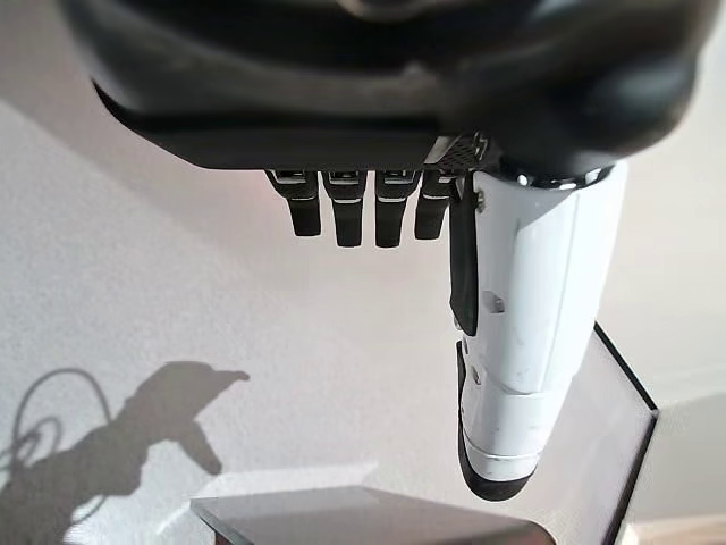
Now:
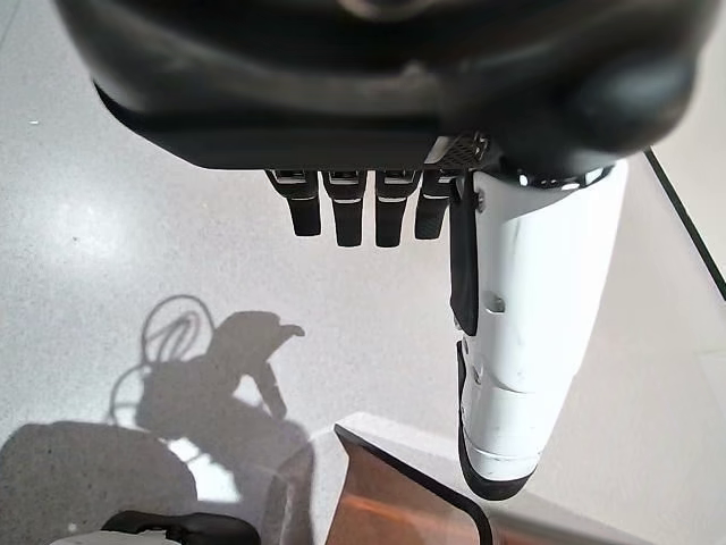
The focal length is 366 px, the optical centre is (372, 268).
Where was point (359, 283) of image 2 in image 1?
[200, 328]
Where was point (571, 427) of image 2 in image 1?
[447, 411]
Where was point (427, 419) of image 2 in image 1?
[305, 454]
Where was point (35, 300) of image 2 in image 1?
out of view
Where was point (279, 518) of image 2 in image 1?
out of view
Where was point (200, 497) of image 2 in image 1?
out of view
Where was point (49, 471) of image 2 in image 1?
out of view
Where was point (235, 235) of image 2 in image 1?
[13, 308]
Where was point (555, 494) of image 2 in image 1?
[444, 481]
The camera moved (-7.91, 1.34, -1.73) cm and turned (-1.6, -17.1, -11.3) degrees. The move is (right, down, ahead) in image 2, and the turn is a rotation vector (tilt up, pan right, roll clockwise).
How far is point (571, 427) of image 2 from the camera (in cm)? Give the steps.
In image 1: (447, 411)
Lens distortion: small
With the camera's turn undone = (447, 411) rotated by (1.6, 17.1, 11.3) degrees = (537, 437)
Parallax in x = 537 - 571 = -34 px
Pixels from centre = 537 - 372 = 165 px
Depth = (focal length * move right - pixels from centre * move ahead) / parallax = (366 * (-7.91) - 165 * (-1.73)) / (-34) = (-2895.06 - (-285.45)) / (-34) = -2609.61 / (-34) = 76.8 cm
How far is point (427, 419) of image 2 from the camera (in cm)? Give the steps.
In image 1: (305, 454)
Lens distortion: small
With the camera's turn undone = (305, 454) rotated by (1.6, 17.1, 11.3) degrees = (382, 432)
Parallax in x = 382 - 427 = -45 px
Pixels from centre = 382 - 372 = 10 px
Depth = (focal length * move right - pixels from centre * move ahead) / parallax = (366 * (-7.91) - 10 * (-1.73)) / (-45) = (-2895.06 - (-17.3)) / (-45) = -2877.76 / (-45) = 64.0 cm
